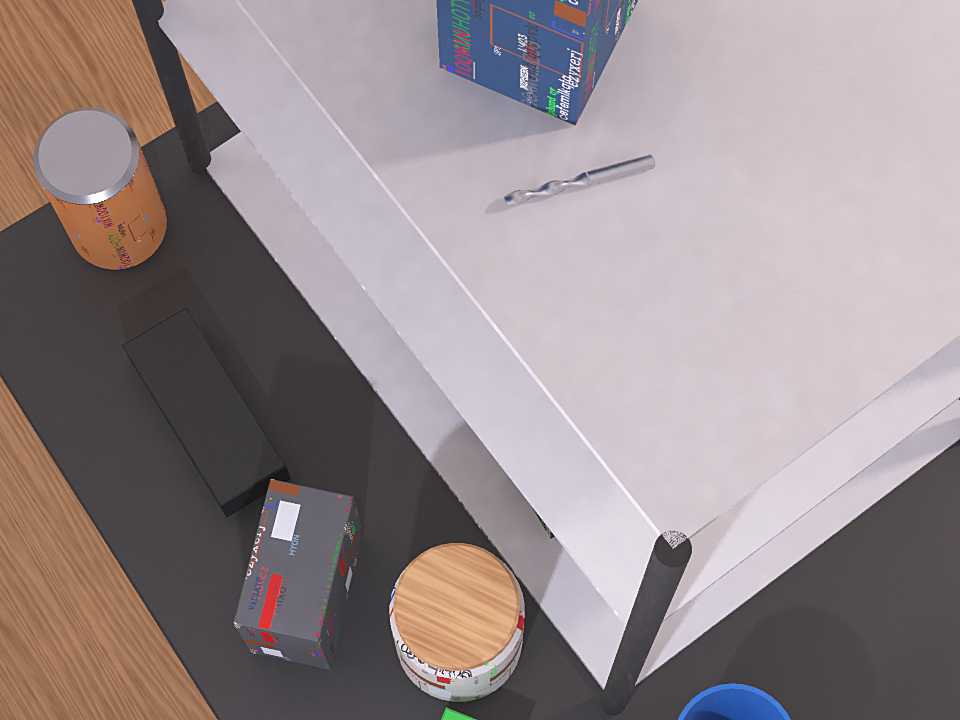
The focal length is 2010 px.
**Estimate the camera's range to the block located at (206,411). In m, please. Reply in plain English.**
Its depth is about 1.29m.

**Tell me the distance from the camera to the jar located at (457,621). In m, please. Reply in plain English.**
It's 1.17m away.

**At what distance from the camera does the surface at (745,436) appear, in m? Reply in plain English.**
That's 0.87m.

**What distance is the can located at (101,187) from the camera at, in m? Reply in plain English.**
The can located at (101,187) sits about 1.24m away.

